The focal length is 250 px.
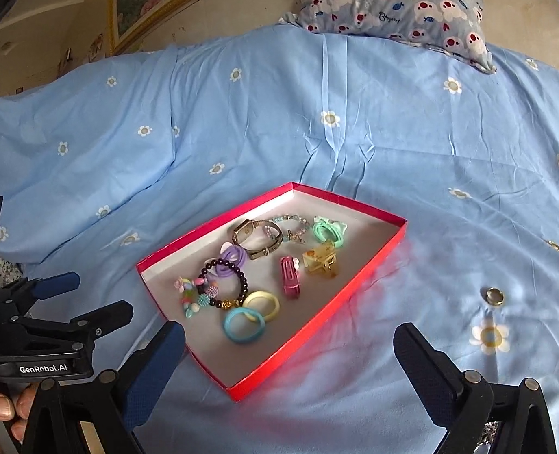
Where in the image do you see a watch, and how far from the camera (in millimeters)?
[256, 238], 343 millimeters

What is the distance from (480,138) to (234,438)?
0.642 m

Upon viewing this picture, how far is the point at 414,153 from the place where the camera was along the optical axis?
0.469 meters

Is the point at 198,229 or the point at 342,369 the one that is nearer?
the point at 342,369

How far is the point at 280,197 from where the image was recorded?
41.9 cm

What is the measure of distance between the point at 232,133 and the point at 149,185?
307 mm

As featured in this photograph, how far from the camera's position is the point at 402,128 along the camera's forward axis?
19.07 inches

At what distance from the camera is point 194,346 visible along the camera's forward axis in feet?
0.658

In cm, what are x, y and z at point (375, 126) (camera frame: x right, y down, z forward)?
(21.6, -23.4, 51.0)

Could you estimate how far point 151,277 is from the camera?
29.1 cm

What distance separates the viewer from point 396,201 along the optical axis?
0.368m

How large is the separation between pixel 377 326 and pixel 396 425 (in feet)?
0.304

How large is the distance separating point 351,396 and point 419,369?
9.6 centimetres

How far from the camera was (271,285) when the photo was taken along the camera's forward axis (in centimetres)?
26.3

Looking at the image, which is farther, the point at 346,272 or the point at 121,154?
the point at 121,154

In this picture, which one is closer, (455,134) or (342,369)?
(342,369)

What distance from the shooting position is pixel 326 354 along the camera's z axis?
0.589 ft

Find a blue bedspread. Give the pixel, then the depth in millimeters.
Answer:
(363, 134), 518 millimeters

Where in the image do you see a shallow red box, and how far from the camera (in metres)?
[269, 337], 0.203 metres

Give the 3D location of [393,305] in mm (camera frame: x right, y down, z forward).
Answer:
(109, 73, 212)

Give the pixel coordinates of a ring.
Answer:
(495, 296)
